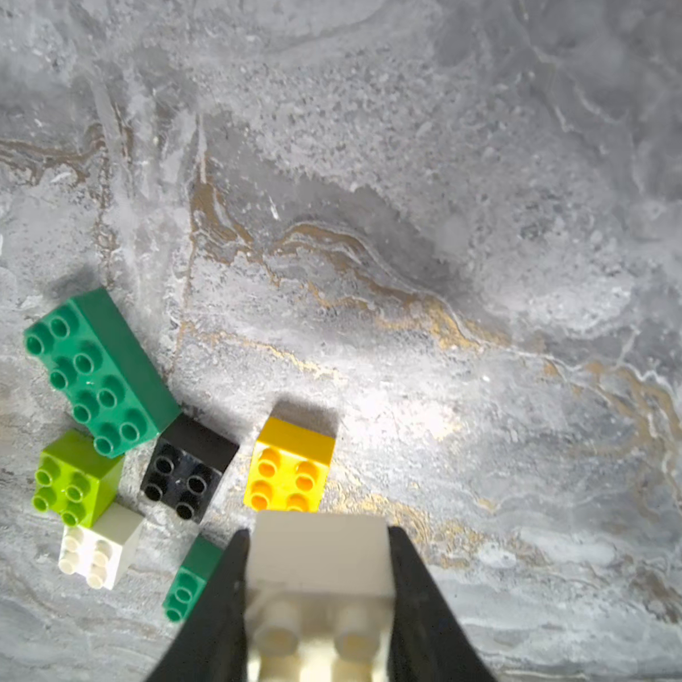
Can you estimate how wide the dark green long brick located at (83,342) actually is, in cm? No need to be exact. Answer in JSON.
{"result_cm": 4}
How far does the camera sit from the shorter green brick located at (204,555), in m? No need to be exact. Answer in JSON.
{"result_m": 0.20}
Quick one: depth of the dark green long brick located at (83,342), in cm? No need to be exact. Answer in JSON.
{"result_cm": 16}
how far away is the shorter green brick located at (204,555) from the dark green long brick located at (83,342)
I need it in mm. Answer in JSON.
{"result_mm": 117}
